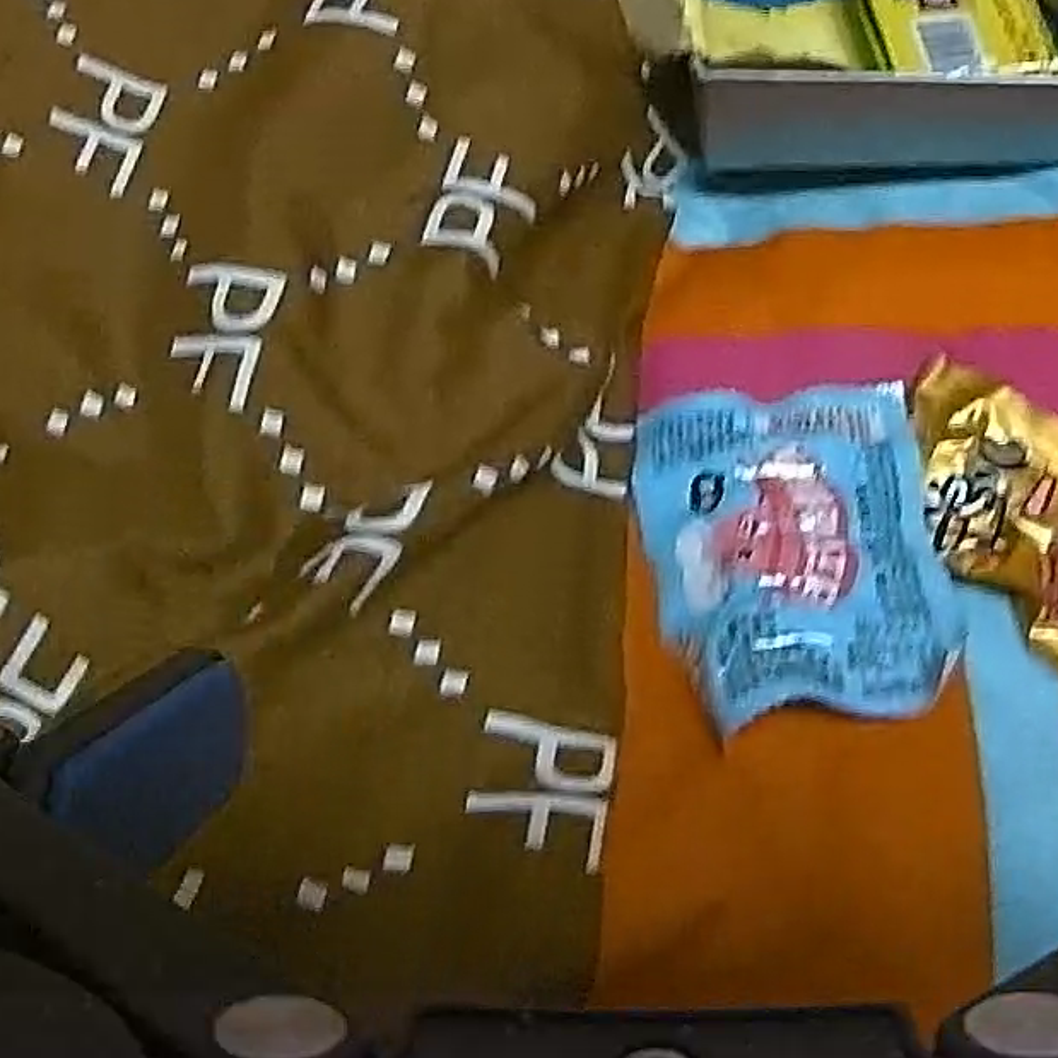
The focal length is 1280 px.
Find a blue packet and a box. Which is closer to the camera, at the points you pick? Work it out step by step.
Blue packet: at (799, 581), depth: about 25.8 cm
Box: at (761, 118), depth: about 33.9 cm
Depths: 25.8 < 33.9
Answer: blue packet
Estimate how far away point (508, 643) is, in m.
0.240
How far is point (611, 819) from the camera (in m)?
0.213
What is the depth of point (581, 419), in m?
0.289
